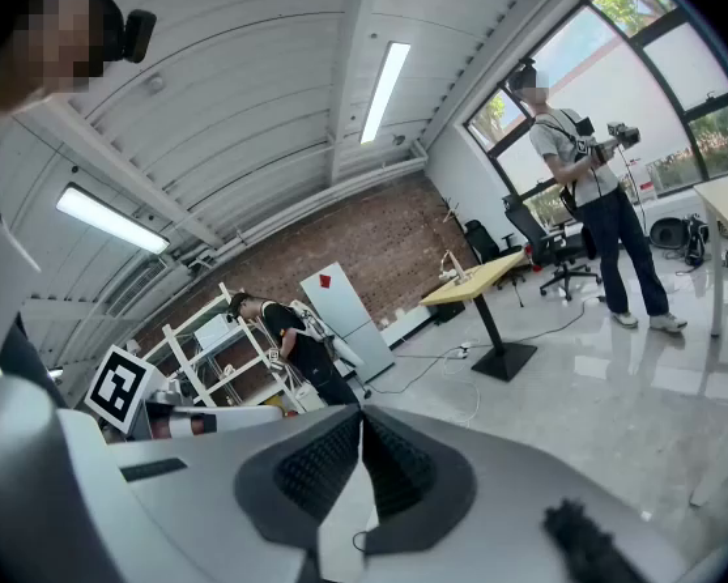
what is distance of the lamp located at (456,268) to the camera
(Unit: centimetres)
Approximately 134.0cm.
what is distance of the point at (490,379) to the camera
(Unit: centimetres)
Approximately 123.1cm.
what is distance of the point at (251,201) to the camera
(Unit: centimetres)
Approximately 243.6cm.
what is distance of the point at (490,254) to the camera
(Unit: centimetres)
Approximately 269.8cm.
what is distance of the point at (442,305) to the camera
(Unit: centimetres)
Approximately 278.3cm.
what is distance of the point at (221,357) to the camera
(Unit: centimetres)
Approximately 246.3cm.
